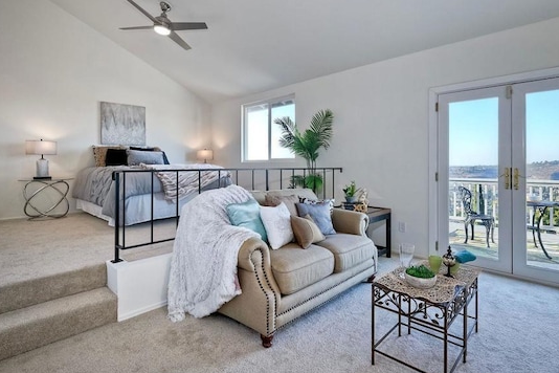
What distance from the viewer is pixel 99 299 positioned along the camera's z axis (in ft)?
7.79

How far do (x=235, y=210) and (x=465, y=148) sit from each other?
2625mm

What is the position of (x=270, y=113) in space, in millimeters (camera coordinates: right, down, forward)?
(-149, -1357, 5549)

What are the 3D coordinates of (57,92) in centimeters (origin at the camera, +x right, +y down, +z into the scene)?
(-354, -151, 497)

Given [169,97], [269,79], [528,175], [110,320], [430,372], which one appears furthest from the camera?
[169,97]

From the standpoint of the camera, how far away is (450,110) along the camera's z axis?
330cm

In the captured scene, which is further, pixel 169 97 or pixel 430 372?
pixel 169 97

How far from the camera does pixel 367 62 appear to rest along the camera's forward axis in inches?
154

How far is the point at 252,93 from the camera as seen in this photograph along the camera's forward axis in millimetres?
5717

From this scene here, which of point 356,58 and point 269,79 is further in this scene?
point 269,79

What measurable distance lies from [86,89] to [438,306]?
5.96 metres

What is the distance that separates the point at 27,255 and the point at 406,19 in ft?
14.1

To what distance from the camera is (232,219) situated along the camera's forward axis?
2390mm

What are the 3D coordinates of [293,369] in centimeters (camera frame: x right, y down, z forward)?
(9, 104, 178)

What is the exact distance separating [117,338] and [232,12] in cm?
359

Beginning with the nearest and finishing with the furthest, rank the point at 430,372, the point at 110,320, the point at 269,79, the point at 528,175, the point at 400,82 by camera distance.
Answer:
the point at 430,372 → the point at 110,320 → the point at 528,175 → the point at 400,82 → the point at 269,79

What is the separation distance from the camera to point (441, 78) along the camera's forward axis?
10.9 feet

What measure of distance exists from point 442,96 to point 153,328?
3631mm

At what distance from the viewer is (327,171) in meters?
4.58

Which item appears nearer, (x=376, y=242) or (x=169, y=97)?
(x=376, y=242)

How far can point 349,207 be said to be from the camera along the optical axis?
3.75 meters

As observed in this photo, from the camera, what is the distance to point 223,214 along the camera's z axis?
2.44 metres

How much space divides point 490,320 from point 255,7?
3869mm
